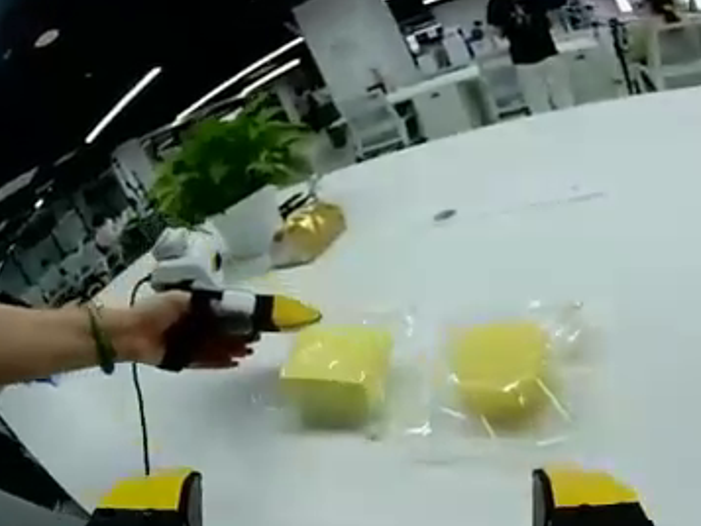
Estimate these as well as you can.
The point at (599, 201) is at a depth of 0.480 m.
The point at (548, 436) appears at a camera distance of 0.241 m.
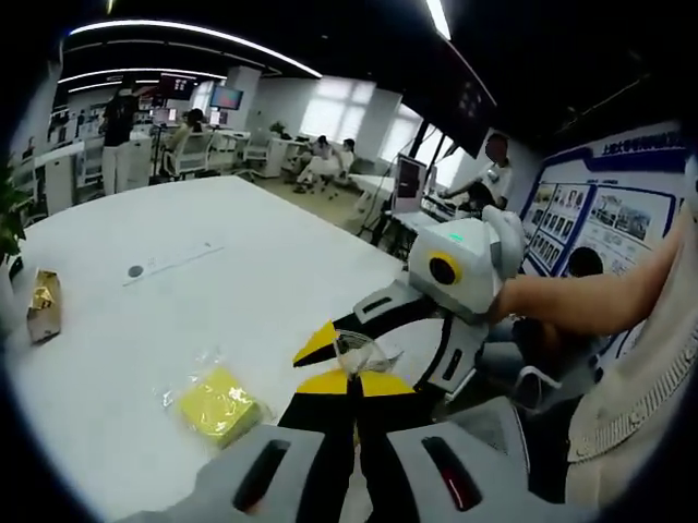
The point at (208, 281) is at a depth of 0.412 m.
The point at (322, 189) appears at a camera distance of 4.093 m.
